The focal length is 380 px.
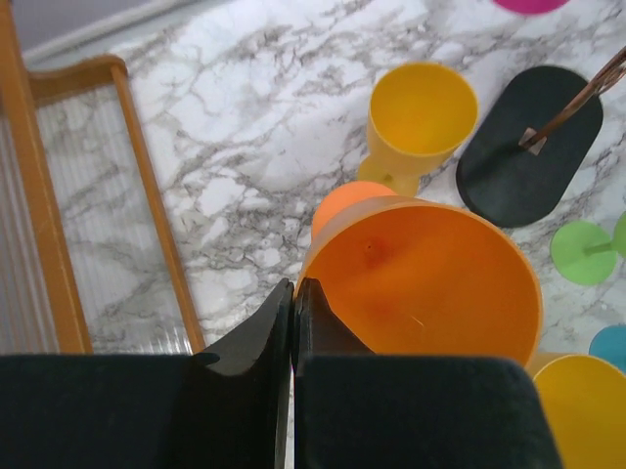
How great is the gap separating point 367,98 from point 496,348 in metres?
0.40

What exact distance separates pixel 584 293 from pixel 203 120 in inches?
19.49

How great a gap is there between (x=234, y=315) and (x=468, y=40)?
0.46m

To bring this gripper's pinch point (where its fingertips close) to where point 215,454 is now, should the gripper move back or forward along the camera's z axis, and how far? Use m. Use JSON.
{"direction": "back", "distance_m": 0.108}

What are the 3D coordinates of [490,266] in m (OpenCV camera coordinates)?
(0.070, 0.011, 0.153)

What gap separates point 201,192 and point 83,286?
173 mm

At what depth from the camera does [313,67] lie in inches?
19.32

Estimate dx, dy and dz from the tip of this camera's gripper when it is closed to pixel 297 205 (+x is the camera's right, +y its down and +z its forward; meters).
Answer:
(-0.015, -0.059, 0.306)

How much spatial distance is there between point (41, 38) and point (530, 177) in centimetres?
63.9

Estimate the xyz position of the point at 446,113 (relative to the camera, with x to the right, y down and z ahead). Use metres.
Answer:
(0.112, -0.109, 0.329)

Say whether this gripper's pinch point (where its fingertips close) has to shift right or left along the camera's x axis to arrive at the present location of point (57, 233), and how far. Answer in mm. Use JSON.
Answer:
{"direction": "left", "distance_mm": 190}

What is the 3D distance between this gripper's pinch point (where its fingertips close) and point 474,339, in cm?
7.7

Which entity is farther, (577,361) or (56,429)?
(577,361)

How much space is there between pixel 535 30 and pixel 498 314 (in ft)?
1.67

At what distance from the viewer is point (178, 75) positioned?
49.1cm

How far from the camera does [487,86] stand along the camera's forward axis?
1.583ft

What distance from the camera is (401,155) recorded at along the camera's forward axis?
29.7cm

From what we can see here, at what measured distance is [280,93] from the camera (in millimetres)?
484

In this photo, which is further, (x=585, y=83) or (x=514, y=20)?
(x=514, y=20)

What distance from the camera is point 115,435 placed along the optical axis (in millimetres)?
29

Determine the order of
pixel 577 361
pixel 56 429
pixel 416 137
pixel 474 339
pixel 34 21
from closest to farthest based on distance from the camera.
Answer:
1. pixel 56 429
2. pixel 474 339
3. pixel 577 361
4. pixel 416 137
5. pixel 34 21

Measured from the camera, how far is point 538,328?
0.435 ft

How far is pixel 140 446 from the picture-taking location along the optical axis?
2.9 centimetres

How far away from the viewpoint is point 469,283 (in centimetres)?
16.6

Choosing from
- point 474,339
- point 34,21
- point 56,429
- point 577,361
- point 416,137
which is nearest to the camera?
point 56,429

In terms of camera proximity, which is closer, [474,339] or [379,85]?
[474,339]

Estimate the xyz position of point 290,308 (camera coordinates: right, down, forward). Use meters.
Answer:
(-0.008, 0.020, 0.113)
